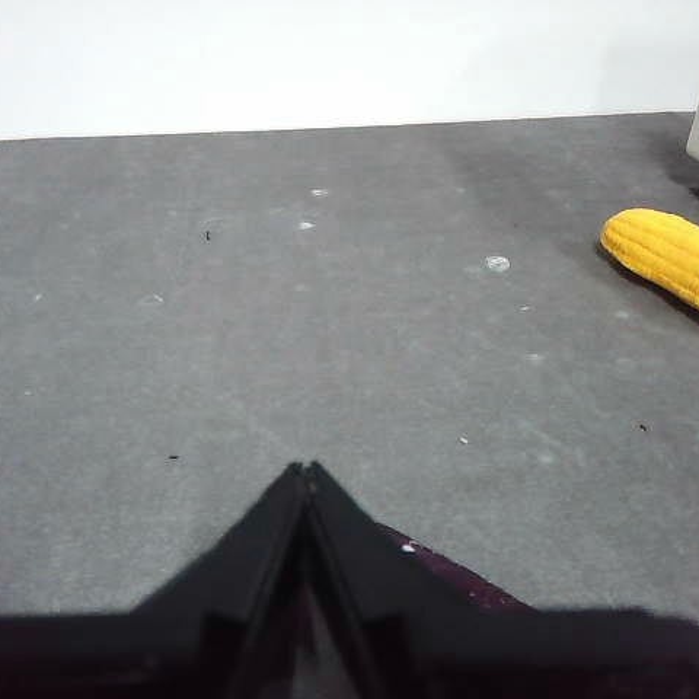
**Question:** Relative to my gripper, is the corn cob at pixel (686, 265) on the left or the right?
a. left b. right
**Answer:** b

**Question:** Suppose you drive the end effector forward by 20 inches. Would you still come up short of the corn cob at pixel (686, 265)?
a. Yes b. No
**Answer:** b

